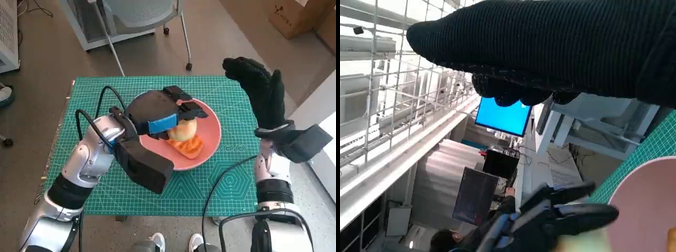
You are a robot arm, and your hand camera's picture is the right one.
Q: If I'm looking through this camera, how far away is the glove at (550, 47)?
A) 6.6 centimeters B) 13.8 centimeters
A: A
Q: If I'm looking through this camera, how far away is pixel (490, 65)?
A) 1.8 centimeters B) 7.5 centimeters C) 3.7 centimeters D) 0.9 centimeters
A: B
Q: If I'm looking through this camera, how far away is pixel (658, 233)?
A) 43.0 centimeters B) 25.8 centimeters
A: B
